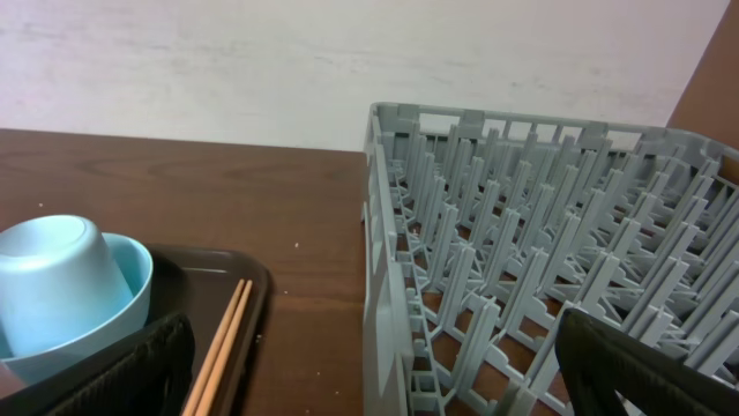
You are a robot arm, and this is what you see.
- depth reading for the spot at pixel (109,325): 22.8 cm
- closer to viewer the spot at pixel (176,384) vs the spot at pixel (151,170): the spot at pixel (176,384)
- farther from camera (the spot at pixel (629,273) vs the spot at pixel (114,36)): the spot at pixel (114,36)
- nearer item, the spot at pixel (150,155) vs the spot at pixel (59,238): the spot at pixel (59,238)
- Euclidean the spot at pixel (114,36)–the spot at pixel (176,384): 59.3 cm
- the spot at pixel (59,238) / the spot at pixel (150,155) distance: 34.7 cm
